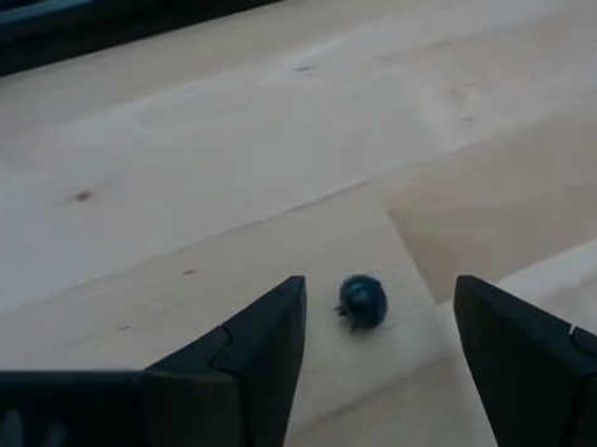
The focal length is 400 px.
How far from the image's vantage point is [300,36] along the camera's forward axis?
0.575ft

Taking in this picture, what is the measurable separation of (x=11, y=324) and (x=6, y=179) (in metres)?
0.05

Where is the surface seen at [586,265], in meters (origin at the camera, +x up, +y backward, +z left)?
(-0.014, -0.123, -0.094)

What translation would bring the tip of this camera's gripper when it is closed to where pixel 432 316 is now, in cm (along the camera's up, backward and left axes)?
(-0.8, -1.1, -2.0)

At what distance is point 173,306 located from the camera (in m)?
0.12

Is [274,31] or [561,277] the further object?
[274,31]

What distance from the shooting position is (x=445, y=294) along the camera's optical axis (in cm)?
9.2

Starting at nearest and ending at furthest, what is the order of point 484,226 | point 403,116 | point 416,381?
point 416,381 → point 484,226 → point 403,116

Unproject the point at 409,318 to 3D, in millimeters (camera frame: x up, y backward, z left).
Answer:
(-29, -119, -34)

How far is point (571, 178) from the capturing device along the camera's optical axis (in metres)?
0.14

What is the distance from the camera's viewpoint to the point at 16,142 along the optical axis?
15.6 cm

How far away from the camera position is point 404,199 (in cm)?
13.7

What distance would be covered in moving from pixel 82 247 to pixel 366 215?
92mm

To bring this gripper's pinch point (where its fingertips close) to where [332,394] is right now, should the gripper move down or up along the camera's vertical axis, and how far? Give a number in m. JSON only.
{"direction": "down", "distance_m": 0.027}

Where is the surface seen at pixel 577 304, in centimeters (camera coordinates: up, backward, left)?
(-2.6, -11.7, -8.7)

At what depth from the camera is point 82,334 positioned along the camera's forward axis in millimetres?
123

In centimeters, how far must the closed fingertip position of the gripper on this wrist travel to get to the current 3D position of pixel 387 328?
1.6

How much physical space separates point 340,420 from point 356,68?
132 millimetres

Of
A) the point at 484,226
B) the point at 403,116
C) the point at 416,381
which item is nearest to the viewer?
the point at 416,381

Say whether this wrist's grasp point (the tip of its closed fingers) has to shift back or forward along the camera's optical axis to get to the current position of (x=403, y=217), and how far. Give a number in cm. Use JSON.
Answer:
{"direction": "forward", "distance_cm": 2.6}

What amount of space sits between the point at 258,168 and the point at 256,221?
2.1 cm

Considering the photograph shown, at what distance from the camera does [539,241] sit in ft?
0.42

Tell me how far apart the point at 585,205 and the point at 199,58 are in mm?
159

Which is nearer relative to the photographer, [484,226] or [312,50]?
[484,226]

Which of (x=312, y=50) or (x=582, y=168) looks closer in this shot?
(x=582, y=168)

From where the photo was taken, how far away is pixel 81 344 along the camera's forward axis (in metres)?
0.12

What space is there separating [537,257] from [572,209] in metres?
0.03
